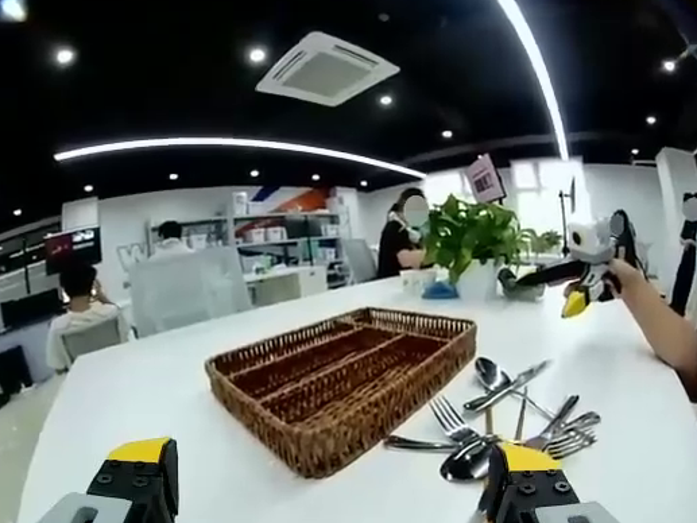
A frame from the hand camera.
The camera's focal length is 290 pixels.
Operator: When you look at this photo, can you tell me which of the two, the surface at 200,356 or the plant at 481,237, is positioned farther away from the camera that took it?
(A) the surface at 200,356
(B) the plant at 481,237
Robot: B
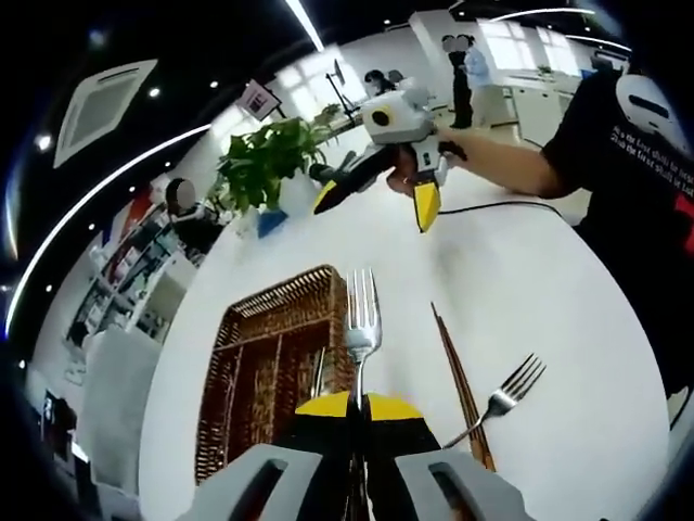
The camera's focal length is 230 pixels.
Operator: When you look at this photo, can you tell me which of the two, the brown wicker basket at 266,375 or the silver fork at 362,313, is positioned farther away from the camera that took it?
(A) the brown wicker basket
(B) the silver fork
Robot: A
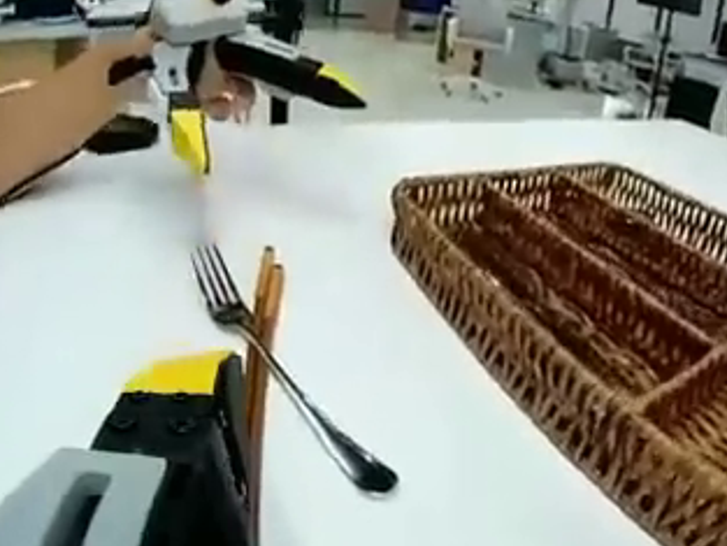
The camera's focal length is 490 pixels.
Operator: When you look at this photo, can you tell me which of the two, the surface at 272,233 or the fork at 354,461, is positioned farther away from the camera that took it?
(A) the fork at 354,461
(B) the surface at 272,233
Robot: B
